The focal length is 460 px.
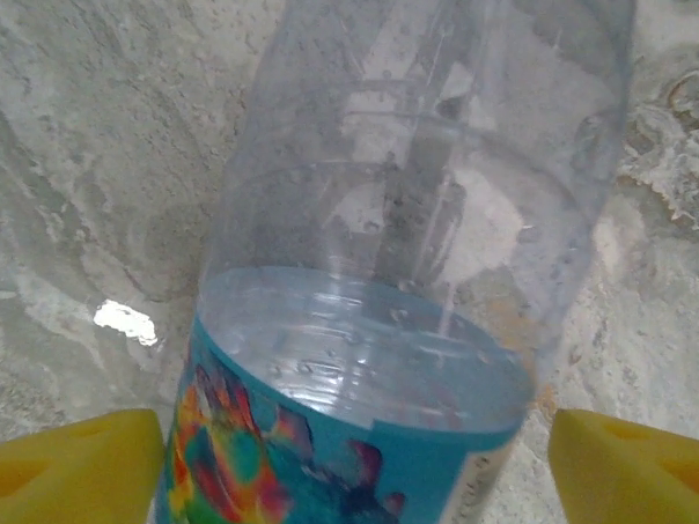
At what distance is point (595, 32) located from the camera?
121 millimetres

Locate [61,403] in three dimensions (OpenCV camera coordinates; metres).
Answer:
(-0.084, 0.041, 0.130)

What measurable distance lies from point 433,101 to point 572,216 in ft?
0.18

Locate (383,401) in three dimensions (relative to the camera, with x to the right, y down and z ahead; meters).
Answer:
(0.005, 0.022, 0.070)

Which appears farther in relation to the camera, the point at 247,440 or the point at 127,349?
the point at 127,349

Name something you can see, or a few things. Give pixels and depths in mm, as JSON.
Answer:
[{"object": "table", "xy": [76, 160], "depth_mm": 113}]

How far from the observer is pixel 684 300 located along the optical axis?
149 millimetres

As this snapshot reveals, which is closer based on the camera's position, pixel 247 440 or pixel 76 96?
pixel 247 440

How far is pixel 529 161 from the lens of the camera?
0.422 ft

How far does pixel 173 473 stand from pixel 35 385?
0.243ft

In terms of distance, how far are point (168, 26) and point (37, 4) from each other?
0.03 m

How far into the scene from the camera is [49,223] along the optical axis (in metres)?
0.12

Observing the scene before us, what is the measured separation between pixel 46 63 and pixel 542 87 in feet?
0.41

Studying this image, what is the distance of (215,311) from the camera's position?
8.0 centimetres

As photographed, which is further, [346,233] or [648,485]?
[346,233]

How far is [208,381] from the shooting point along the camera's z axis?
0.07 m

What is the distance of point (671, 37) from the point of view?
124 mm

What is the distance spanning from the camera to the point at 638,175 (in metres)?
0.13
